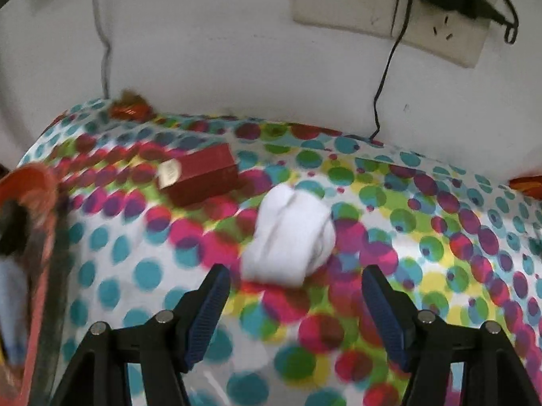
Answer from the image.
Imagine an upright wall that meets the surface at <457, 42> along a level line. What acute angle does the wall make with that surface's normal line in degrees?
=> 88
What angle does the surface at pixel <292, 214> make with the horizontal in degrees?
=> 10
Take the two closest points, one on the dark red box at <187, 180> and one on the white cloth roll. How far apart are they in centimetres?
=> 5.0
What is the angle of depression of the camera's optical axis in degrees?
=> 53
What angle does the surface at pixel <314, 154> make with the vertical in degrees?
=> 90
